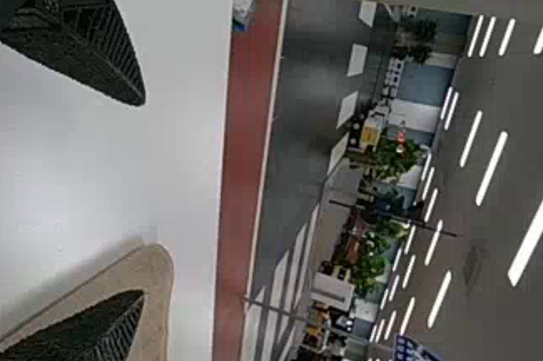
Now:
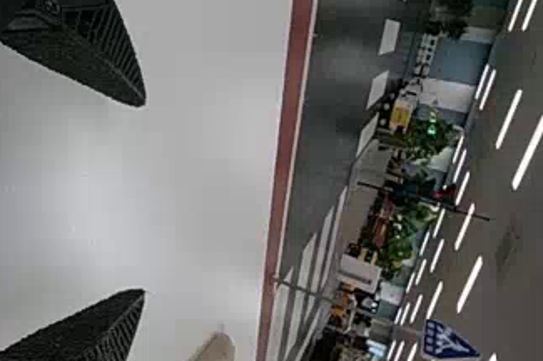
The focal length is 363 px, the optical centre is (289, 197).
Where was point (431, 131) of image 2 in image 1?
[400, 150]
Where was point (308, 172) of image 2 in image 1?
[278, 191]
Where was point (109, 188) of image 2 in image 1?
[31, 201]
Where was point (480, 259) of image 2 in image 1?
[449, 274]
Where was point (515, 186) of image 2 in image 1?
[478, 202]
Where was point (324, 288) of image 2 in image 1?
[298, 307]
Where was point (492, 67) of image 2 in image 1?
[454, 90]
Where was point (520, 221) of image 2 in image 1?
[484, 236]
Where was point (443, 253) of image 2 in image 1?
[415, 268]
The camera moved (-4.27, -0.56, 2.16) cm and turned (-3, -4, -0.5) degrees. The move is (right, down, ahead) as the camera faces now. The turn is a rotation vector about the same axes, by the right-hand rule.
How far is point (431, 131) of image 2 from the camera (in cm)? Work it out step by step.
Same point in image 1: (400, 150)
Lens distortion: small
Corrected for the turn = (400, 150) rotated by (3, 4, 0.5) degrees = (430, 130)
Shift in x = 430 - 431 = -1 px, too small to triangulate
Depth by eye ≈ 823.9 cm
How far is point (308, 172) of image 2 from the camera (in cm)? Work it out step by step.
Same point in image 1: (278, 191)
Lens distortion: small
Corrected for the turn = (278, 191) rotated by (3, 4, 0.5) degrees = (303, 172)
Shift in x = 303 - 308 = -5 px, too small to triangulate
Depth by eye ≈ 378.8 cm
